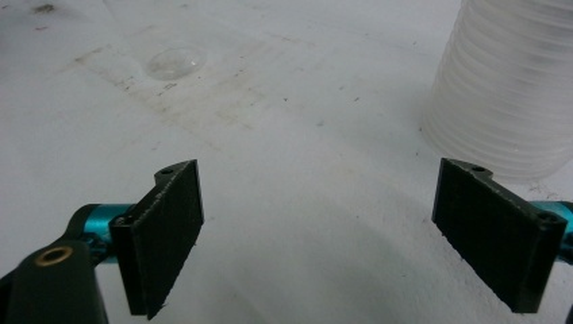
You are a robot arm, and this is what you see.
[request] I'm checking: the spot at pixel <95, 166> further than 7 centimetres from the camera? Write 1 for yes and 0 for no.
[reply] 1
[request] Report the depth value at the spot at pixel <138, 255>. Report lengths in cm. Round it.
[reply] About 6 centimetres
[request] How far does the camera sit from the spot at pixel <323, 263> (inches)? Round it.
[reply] About 5 inches
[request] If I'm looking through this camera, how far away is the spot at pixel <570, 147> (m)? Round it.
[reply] About 0.12 metres
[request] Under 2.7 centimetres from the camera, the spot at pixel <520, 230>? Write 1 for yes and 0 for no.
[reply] 0
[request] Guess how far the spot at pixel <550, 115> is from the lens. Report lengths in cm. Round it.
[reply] About 11 centimetres
